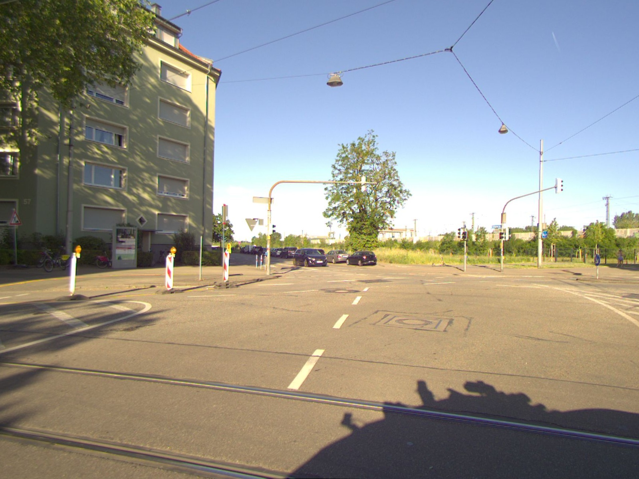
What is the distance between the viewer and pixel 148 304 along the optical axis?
30.0 feet

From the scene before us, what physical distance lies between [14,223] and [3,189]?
2082mm

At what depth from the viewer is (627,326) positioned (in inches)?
300

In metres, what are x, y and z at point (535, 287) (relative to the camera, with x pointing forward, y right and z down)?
(12.91, 7.07, 1.52)

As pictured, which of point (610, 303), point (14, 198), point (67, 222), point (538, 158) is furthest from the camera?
point (538, 158)

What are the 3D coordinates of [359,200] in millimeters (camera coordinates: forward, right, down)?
(50235, 5145, -4726)

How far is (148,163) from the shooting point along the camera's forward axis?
98.9ft

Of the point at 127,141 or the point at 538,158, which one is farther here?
the point at 538,158

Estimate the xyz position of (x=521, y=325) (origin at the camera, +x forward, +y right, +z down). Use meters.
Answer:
(7.34, 3.76, 1.54)

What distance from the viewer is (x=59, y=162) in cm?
2488

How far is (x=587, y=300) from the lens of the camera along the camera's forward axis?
34.3 feet

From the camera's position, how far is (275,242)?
65.3 m

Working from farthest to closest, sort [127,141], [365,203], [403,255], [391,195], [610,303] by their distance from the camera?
1. [391,195]
2. [365,203]
3. [403,255]
4. [127,141]
5. [610,303]

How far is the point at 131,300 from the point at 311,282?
21.4 feet

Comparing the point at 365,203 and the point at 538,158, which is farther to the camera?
the point at 365,203

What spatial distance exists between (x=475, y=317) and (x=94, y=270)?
1685 cm

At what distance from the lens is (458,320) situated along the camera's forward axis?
7.68 meters

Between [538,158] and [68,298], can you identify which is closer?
[68,298]

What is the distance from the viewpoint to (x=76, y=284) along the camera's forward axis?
13228mm

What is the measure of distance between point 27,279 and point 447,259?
32738 millimetres

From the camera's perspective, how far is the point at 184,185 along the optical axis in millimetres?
33194

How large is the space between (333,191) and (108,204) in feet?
92.8

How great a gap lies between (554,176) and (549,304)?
19.5 meters
